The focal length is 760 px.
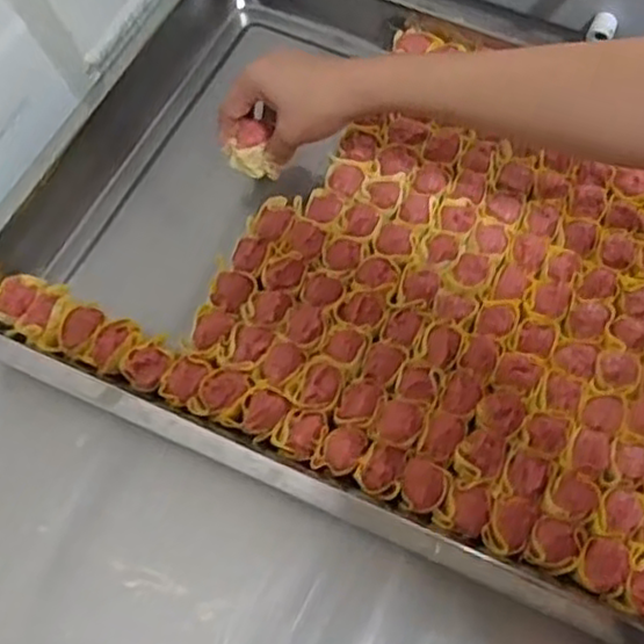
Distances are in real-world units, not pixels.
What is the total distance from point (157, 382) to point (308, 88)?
0.215 meters

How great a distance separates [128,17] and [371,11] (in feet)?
0.653

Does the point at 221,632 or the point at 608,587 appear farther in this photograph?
the point at 221,632

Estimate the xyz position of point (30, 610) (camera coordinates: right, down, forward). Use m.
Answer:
(-0.175, 0.177, 0.532)

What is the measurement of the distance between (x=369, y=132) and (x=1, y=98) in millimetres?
269

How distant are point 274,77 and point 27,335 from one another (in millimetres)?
242

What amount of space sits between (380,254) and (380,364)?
0.262 feet

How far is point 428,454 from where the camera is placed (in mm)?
494

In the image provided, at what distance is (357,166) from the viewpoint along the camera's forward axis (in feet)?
1.876

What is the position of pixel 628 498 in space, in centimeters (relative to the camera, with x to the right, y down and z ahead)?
(19.1, 11.0, 46.3)

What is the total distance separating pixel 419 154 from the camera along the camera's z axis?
56.7cm

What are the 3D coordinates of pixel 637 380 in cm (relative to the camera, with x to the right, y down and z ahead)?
(20.8, 3.9, 48.1)

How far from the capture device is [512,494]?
1.548 ft

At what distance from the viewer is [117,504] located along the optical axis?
54.4 cm

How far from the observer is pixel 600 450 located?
0.474m

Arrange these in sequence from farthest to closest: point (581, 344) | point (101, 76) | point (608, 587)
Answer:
point (101, 76) → point (581, 344) → point (608, 587)

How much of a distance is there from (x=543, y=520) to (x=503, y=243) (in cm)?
19.1

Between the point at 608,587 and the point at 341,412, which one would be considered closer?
the point at 608,587

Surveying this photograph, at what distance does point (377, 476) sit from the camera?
488 millimetres

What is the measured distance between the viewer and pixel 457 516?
475mm

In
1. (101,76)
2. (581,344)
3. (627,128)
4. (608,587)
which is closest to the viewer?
(627,128)

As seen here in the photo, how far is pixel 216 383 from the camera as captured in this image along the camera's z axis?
52.3 cm
